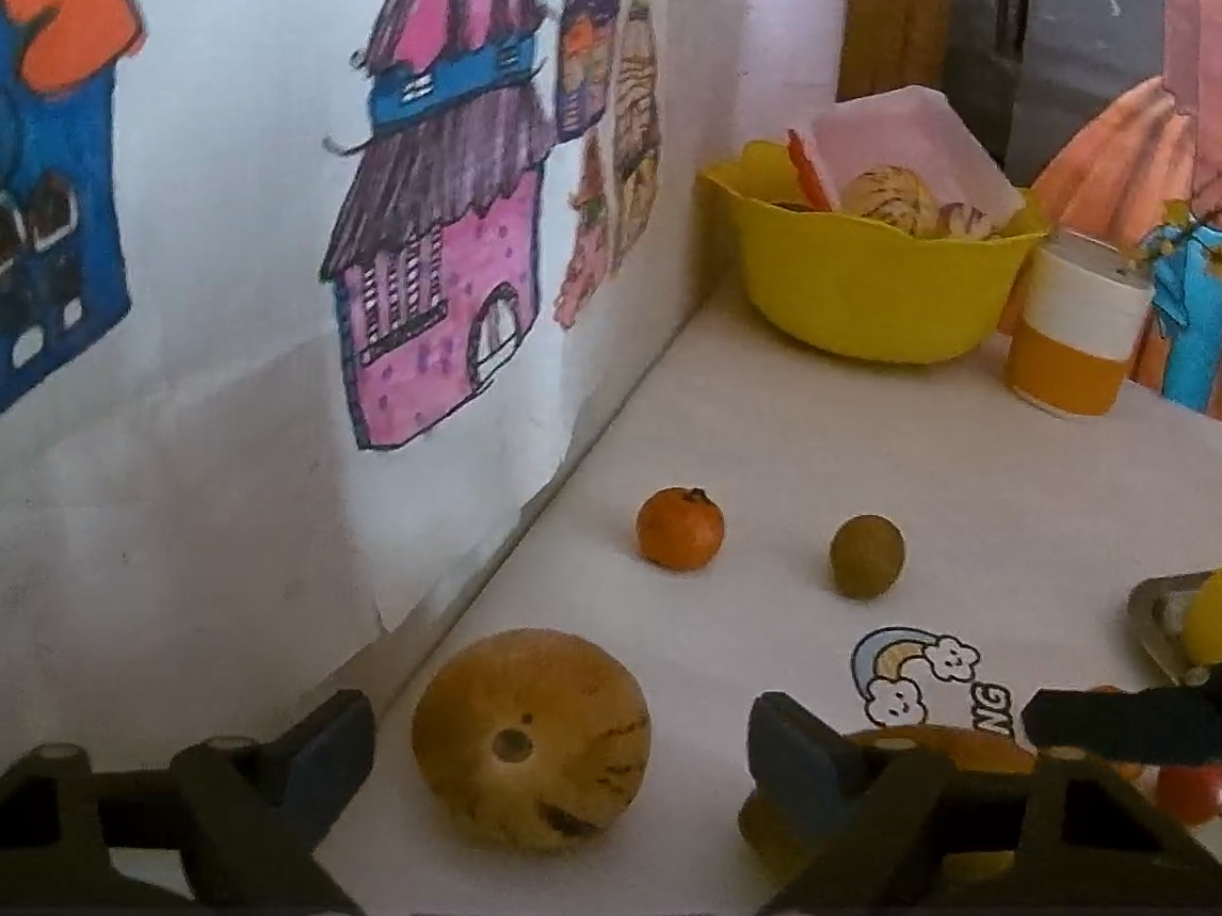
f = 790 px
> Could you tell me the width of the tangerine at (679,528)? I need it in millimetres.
Approx. 30 mm.
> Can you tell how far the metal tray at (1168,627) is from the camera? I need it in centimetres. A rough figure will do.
Approx. 23 cm.
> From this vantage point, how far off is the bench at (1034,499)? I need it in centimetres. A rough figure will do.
Approx. 32 cm.
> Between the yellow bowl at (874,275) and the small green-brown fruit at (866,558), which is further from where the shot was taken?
The yellow bowl.
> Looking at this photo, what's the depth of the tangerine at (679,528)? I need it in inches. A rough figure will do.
Approx. 10 in.
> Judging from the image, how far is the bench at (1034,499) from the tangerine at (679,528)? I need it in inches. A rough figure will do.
Approx. 8 in.
